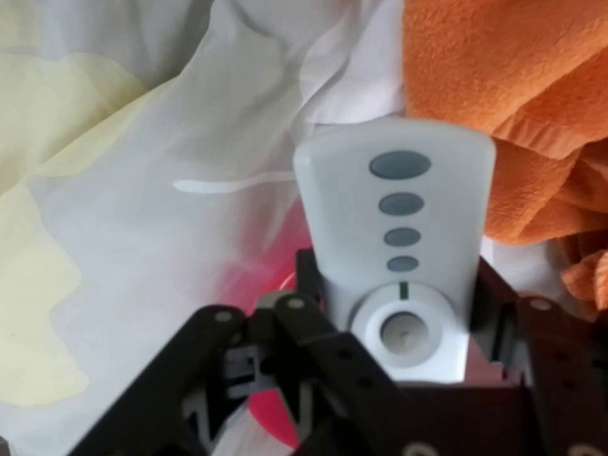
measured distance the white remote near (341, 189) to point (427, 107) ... 0.087 metres
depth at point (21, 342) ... 0.254 metres
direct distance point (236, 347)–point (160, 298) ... 0.149 metres
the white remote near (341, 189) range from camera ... 0.128 metres
